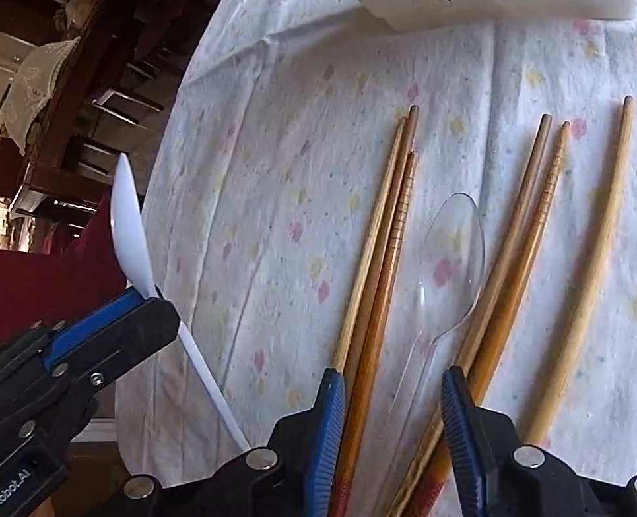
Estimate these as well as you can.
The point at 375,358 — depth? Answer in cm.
16
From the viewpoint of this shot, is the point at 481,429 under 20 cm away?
Yes
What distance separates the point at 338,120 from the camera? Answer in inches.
8
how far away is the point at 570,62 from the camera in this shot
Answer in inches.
5
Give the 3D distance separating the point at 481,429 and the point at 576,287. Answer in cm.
7
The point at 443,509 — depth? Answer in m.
0.13
